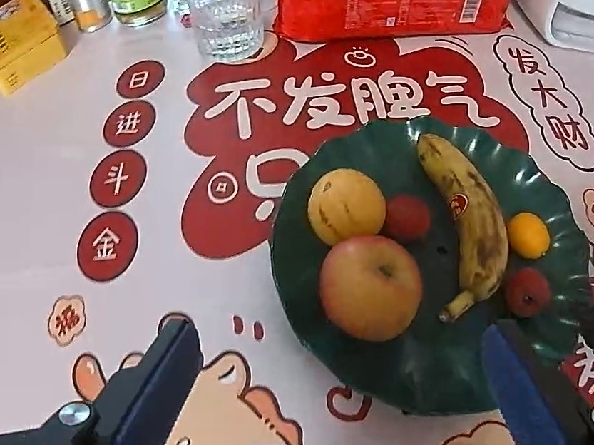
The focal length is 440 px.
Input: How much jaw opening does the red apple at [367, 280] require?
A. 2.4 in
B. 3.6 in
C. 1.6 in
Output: A
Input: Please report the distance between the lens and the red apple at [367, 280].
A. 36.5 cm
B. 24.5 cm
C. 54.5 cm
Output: B
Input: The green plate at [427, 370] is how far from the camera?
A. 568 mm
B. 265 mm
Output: B
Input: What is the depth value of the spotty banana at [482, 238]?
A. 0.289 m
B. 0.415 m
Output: A
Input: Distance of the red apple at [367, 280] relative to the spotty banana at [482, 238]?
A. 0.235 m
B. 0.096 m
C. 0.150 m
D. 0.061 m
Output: B
